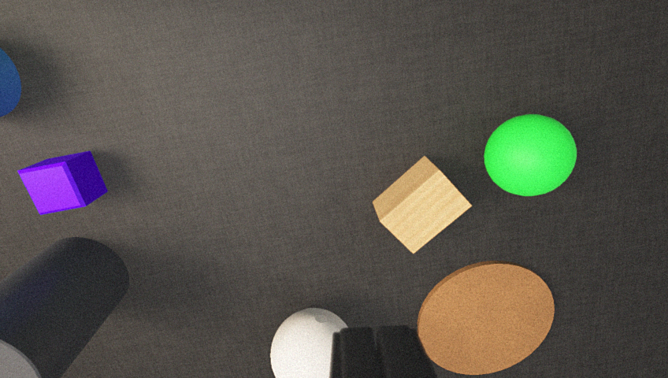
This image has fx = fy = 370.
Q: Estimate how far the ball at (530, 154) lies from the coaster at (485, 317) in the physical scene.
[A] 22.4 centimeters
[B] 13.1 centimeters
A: B
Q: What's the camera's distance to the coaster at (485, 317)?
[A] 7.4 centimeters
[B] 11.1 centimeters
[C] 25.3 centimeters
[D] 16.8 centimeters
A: C
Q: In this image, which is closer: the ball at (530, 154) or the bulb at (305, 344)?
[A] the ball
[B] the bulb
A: A
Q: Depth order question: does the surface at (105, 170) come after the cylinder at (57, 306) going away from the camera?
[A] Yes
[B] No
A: A
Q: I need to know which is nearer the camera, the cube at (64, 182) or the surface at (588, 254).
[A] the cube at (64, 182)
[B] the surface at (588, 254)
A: A
